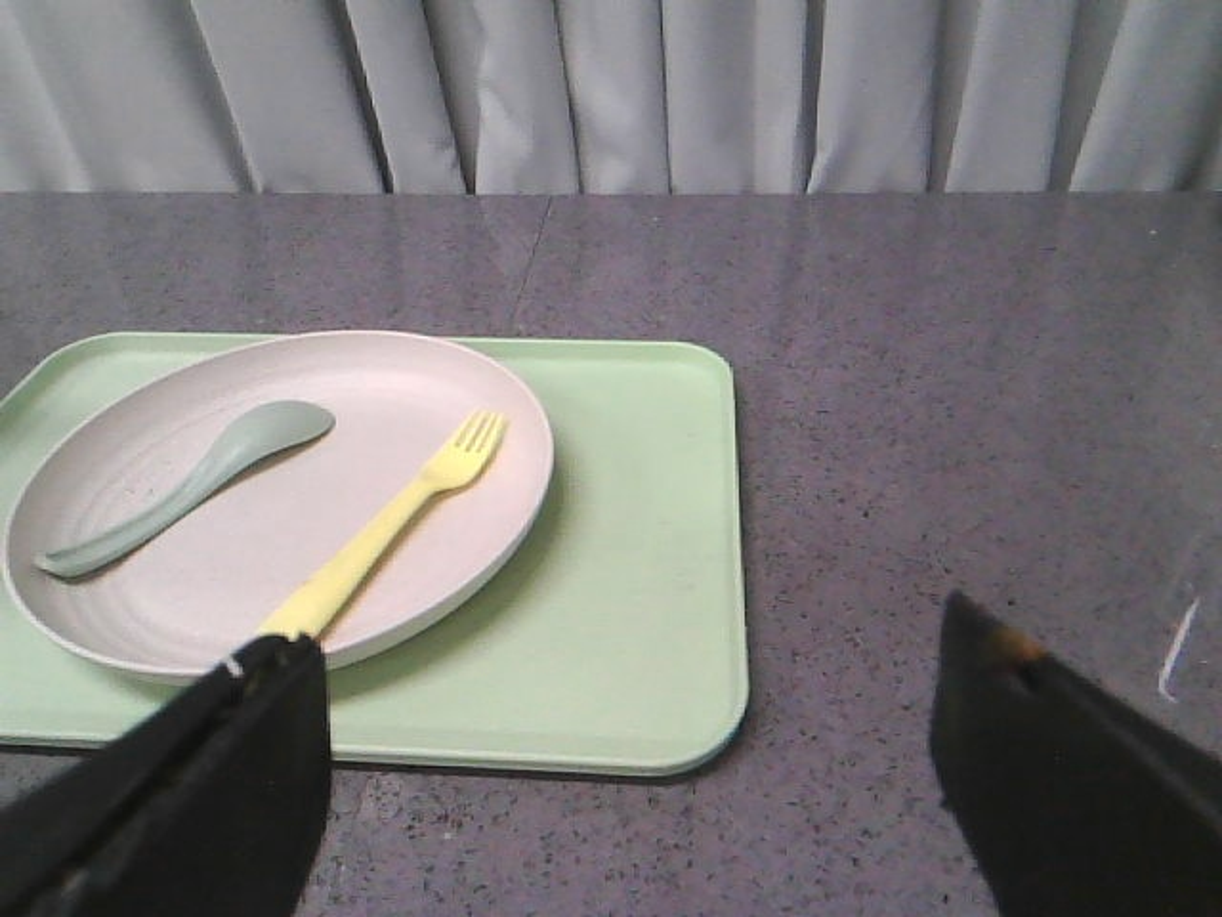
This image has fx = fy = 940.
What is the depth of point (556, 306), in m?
0.578
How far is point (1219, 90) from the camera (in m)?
0.645
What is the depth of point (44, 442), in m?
0.476
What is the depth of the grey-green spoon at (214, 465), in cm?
40.5
